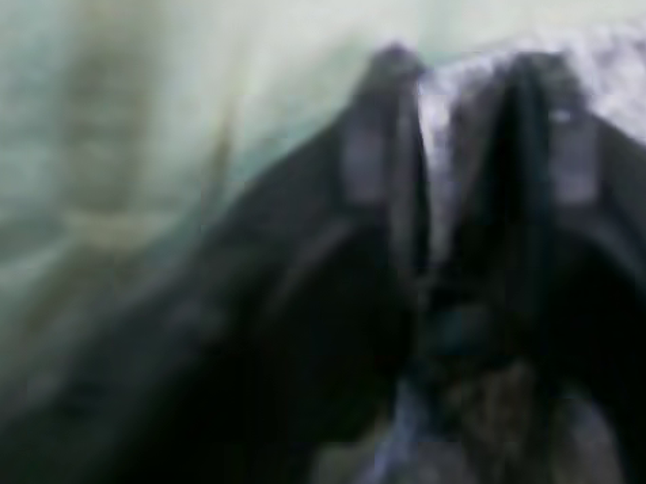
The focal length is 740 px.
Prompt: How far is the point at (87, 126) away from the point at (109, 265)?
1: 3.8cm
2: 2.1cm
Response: 2

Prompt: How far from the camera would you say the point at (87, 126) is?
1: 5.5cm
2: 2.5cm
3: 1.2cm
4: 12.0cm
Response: 4

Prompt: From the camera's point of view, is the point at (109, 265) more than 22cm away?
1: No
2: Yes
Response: 1

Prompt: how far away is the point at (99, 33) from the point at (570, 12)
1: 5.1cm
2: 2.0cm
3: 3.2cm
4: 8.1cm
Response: 4

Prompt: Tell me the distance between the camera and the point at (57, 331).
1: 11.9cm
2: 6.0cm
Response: 1

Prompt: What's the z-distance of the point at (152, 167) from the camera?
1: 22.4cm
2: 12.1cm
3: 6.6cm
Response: 2

